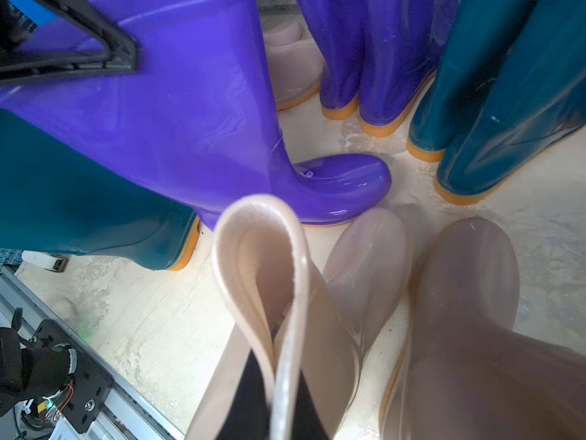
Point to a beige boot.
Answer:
[266,289]

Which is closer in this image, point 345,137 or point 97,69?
point 97,69

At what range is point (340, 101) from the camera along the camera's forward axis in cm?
37.7

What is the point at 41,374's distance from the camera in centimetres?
31.7

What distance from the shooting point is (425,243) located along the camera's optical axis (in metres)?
0.321

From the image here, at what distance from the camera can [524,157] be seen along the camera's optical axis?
27.0 cm

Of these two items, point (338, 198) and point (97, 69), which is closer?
point (97, 69)

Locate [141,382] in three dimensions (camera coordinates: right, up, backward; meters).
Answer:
(-0.220, -0.219, -0.339)

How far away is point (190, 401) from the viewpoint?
12.45 inches

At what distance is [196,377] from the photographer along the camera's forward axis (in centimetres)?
32.5

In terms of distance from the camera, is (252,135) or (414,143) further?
(414,143)

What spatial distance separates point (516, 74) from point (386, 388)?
0.279 metres

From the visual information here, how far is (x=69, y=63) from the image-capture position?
11.4 centimetres

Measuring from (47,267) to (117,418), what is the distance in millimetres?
293

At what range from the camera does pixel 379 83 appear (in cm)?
30.3

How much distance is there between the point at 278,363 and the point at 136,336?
40.0cm

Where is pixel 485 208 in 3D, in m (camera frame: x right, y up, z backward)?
(0.229, 0.014, -0.320)

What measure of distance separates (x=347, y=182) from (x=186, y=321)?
293mm
